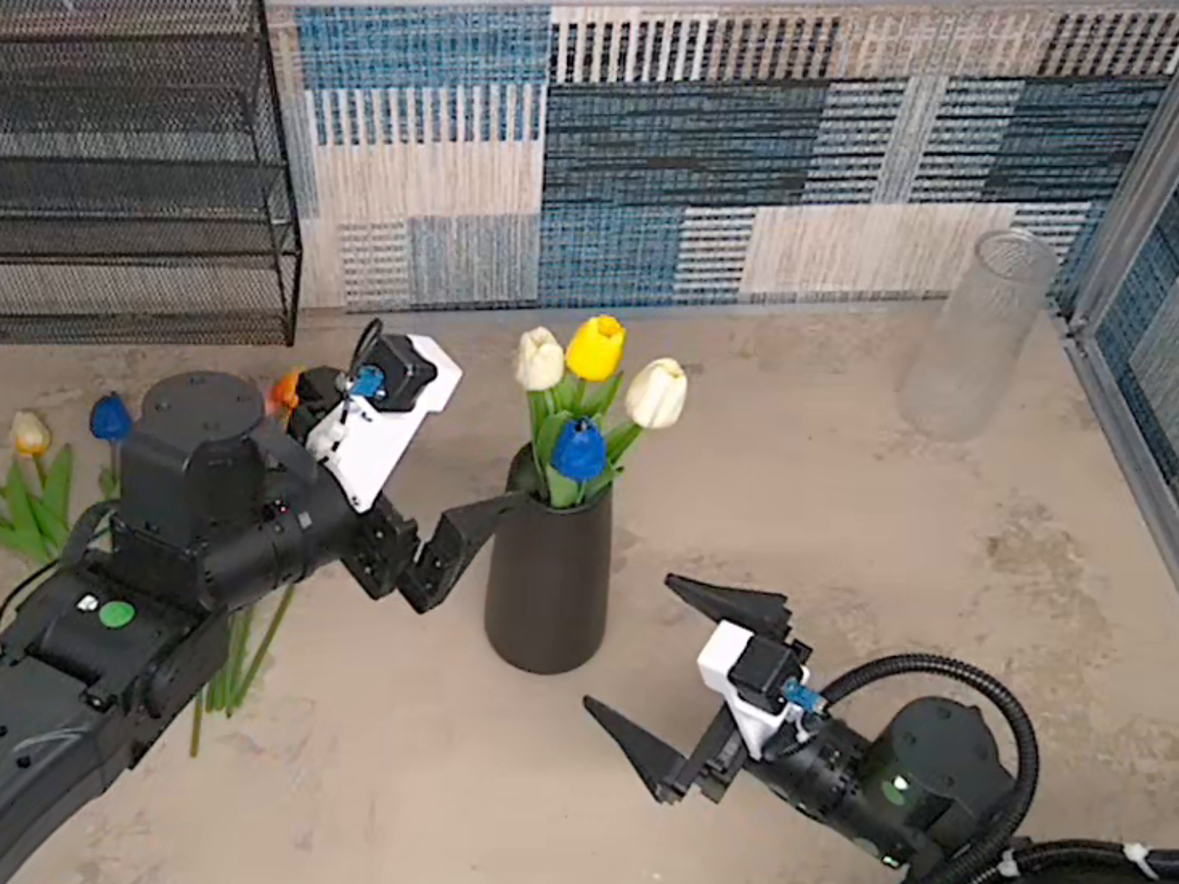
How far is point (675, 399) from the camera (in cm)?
76.1
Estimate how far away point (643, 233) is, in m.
1.221
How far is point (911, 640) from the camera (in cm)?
99.4
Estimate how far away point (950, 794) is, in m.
0.634
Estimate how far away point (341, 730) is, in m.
0.957
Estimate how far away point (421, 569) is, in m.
0.667
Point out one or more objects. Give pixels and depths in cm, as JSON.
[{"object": "cream white tulip", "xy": [657, 396], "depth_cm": 76.0}, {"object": "yellow tulip", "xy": [596, 347], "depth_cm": 78.9}, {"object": "black wire mesh shelf", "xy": [55, 161], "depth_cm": 112.8}, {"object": "clear glass vase", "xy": [969, 352], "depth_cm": 106.0}]
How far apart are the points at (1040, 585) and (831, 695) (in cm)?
48.3
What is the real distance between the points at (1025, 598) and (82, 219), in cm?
92.3
